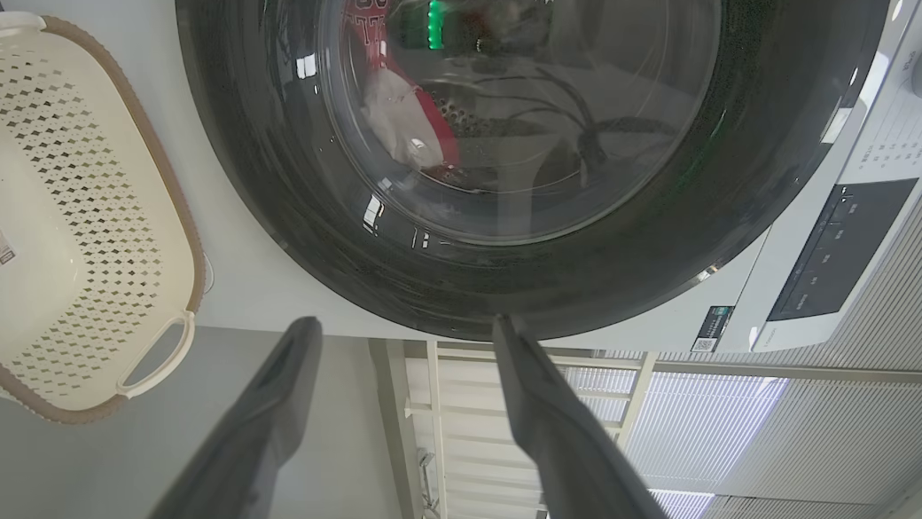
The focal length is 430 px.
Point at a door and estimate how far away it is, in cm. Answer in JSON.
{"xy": [264, 187], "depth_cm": 35.5}
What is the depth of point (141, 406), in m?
0.541
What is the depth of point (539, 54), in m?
0.371
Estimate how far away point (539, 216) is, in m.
0.380
